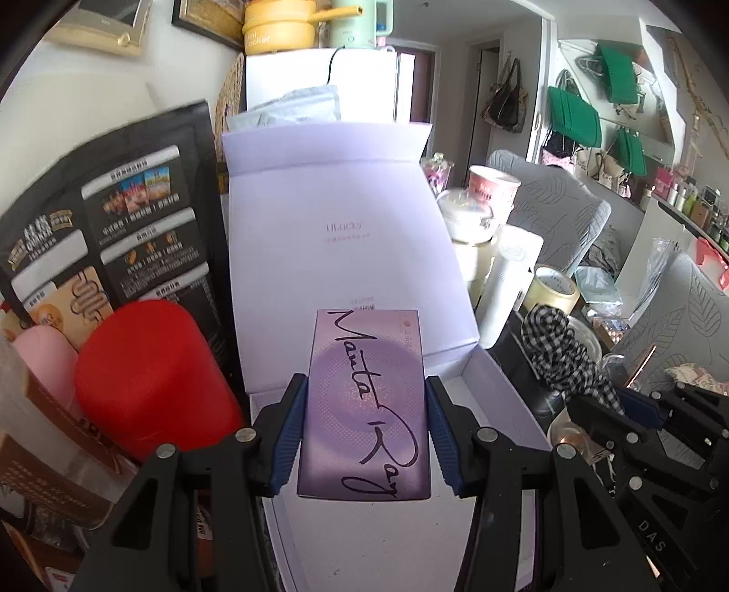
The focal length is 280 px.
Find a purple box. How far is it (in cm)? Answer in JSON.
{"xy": [365, 430], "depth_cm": 9.9}
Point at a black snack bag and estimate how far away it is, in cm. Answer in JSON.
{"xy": [163, 245], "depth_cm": 17.5}
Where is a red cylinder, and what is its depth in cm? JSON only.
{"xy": [150, 383], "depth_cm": 11.0}
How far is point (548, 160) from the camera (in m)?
1.31
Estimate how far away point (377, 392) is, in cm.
10.9
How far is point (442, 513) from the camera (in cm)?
18.3
